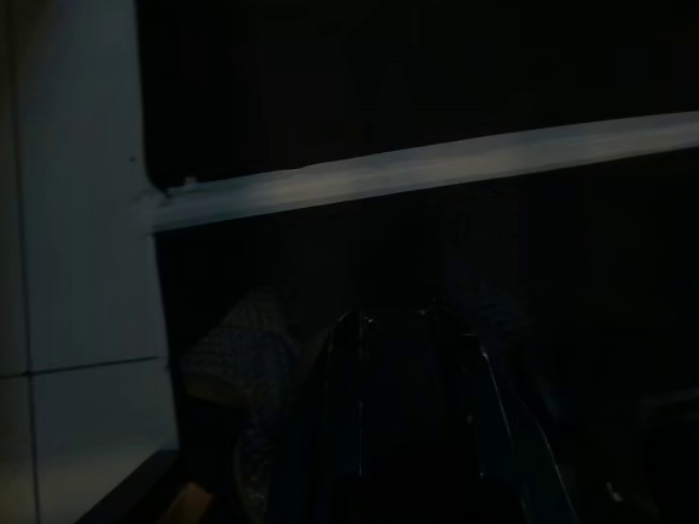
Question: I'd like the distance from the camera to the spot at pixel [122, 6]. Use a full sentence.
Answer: The camera is separated from the spot at pixel [122, 6] by 718 millimetres.

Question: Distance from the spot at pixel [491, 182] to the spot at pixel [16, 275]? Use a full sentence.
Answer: The segment joining the spot at pixel [16, 275] and the spot at pixel [491, 182] has a length of 689 millimetres.

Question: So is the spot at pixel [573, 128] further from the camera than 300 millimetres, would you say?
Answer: Yep

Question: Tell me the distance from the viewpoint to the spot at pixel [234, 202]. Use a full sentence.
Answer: The estimated depth of the spot at pixel [234, 202] from the camera is 706 millimetres.

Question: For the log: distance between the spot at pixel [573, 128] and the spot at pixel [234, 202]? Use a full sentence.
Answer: distance from the spot at pixel [573, 128] to the spot at pixel [234, 202] is roughly 518 millimetres

